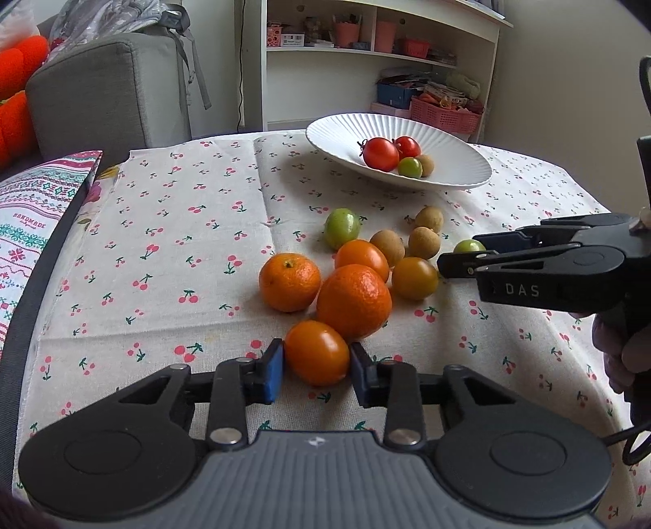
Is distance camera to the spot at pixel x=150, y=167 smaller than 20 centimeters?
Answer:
no
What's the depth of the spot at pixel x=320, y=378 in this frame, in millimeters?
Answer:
140 millimeters or so.
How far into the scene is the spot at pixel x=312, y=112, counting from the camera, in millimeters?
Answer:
Roughly 1259 millimeters from the viewpoint.
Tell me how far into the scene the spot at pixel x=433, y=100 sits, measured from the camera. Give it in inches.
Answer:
I'd say 40.0 inches.
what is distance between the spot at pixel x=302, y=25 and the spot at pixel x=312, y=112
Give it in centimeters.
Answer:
43.8 centimeters
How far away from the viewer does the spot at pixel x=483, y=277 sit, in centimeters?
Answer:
Roughly 14.6 centimeters from the viewpoint.
